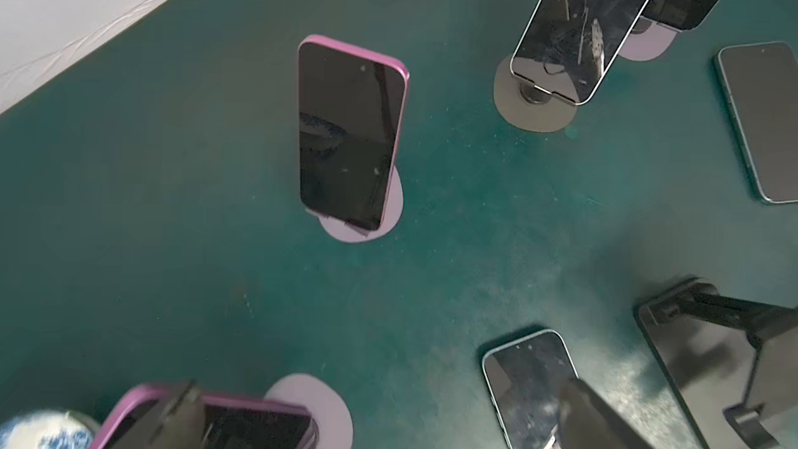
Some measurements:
**Question:** How far to the left or right of where the gripper is pointing is the black folding phone stand at [734, 349]? (in inches)
**Answer:** right 11.4 in

**Question:** Please estimate how far the black folding phone stand at [734, 349] lies ahead of the gripper tips along its pointing axis. (in inches)
**Answer:** approx. 7.2 in

